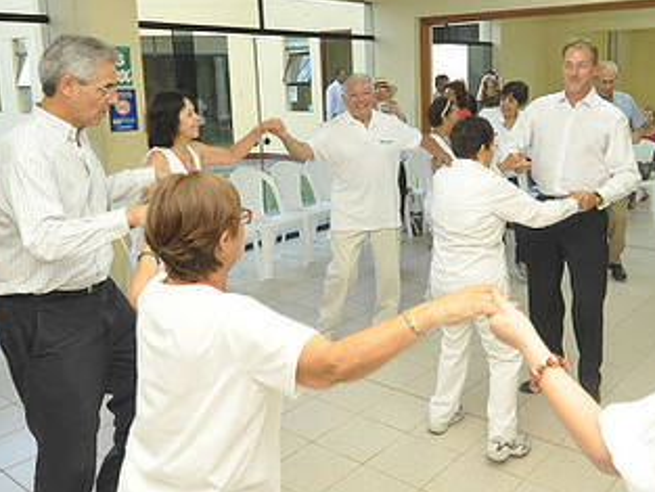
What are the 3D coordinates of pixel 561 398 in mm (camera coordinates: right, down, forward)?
(405, 263, 1082)

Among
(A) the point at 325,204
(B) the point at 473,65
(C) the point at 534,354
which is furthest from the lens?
(B) the point at 473,65

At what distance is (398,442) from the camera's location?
3207mm

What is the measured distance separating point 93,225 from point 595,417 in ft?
5.53

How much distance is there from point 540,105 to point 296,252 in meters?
3.78

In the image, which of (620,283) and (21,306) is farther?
(620,283)

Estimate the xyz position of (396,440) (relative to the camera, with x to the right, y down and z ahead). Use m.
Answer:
(0.36, 0.95, 3.23)

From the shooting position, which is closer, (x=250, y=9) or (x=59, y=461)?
(x=59, y=461)

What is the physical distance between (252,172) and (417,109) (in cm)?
267

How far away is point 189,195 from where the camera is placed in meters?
1.46

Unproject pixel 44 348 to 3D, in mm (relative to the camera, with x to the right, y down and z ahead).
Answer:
(-960, 344, 2457)

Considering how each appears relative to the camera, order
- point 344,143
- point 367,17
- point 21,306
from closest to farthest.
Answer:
point 21,306
point 344,143
point 367,17

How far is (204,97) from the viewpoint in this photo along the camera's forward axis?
256 inches

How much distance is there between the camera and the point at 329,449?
10.6ft

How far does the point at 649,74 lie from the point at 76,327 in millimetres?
12443

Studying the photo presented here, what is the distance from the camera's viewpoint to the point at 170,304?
56.6 inches

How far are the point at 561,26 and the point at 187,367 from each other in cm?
1215

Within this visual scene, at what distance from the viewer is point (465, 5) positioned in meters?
6.99

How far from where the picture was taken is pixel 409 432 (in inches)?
130

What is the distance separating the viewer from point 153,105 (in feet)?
10.5

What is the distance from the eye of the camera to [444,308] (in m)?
1.27

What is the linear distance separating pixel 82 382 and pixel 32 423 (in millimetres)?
244

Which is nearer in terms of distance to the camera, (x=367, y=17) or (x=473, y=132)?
(x=473, y=132)
